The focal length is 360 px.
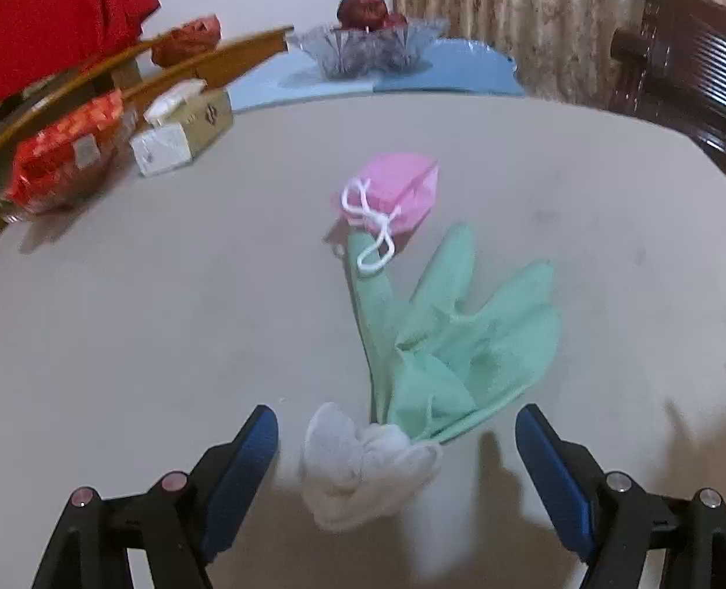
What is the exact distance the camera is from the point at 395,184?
193 mm

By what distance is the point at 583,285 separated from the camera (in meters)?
0.17

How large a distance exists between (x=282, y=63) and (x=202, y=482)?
0.89 metres

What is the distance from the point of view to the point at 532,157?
0.27m

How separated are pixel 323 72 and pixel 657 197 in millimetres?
529

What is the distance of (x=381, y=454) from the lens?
0.317 ft

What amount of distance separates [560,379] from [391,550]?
10.1 centimetres

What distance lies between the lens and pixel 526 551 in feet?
0.31

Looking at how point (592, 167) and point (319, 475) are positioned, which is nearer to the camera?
point (319, 475)

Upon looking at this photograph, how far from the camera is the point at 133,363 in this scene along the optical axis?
17.9cm

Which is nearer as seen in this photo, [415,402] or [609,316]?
[415,402]

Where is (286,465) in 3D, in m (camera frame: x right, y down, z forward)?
(-0.032, 0.069, 0.132)

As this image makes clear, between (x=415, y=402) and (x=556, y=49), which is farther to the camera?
(x=556, y=49)

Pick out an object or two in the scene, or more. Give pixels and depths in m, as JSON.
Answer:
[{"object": "table", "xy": [104, 334], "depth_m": 0.199}, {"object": "crumpled white tissue", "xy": [363, 476], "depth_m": 0.091}, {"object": "green glove", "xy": [453, 339], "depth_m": 0.145}]

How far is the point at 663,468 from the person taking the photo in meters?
0.10

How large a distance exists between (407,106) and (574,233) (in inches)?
10.45

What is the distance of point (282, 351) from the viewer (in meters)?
0.17

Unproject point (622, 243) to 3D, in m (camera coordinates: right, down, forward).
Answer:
(0.169, -0.037, 0.189)
